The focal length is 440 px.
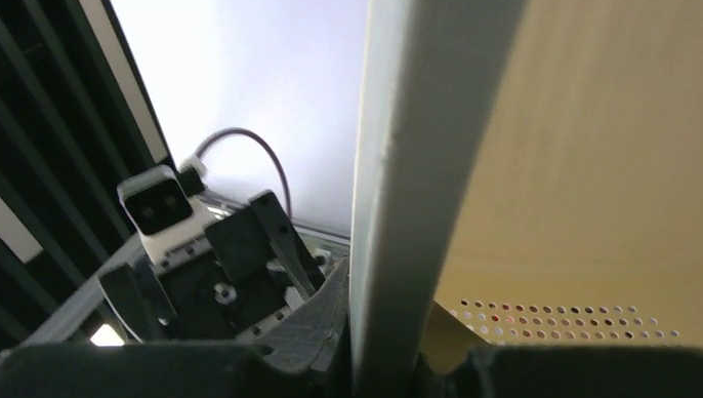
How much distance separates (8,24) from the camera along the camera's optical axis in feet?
5.294

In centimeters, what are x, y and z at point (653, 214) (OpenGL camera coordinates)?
(19.5, -1.0, -27.3)

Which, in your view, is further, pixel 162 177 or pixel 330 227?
pixel 330 227

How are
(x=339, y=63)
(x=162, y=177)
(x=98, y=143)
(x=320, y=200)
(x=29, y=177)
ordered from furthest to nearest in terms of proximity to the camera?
(x=98, y=143), (x=29, y=177), (x=320, y=200), (x=339, y=63), (x=162, y=177)

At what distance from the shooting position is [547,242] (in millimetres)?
293

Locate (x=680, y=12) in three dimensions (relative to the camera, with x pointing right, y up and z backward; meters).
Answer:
(0.160, 0.090, -0.207)

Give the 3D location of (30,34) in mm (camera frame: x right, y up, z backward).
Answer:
(-1162, 595, -1677)

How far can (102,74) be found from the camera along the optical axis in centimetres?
193.5

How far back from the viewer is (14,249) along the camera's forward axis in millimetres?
1736

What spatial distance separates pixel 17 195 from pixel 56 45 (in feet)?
1.912

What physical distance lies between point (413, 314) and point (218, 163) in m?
0.864

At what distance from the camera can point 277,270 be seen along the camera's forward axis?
35.6cm

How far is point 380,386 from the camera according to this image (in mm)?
76

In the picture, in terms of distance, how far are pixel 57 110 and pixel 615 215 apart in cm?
204.8

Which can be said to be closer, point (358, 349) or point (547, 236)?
point (358, 349)

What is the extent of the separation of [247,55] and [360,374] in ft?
2.242

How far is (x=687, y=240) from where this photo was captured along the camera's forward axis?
0.921 ft

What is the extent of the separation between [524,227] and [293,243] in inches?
6.23

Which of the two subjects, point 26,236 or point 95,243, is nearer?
point 26,236

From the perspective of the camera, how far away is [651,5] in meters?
0.209

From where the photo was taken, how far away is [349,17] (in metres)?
0.577

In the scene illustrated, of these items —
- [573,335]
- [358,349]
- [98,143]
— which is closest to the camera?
[358,349]

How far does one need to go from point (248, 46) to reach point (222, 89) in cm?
11.2
